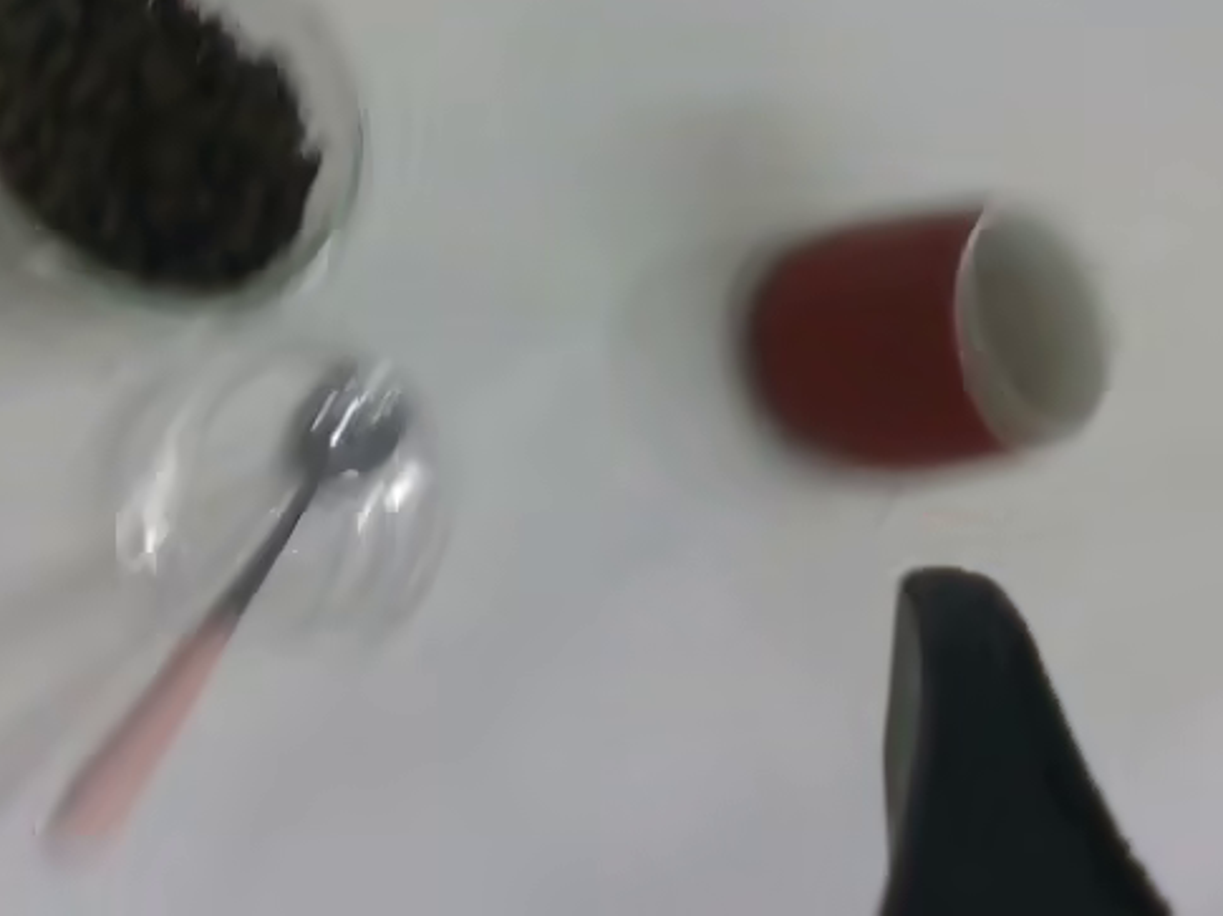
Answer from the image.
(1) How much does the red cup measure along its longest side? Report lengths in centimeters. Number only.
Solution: 11.0
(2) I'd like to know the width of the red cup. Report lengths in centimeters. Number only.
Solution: 7.5
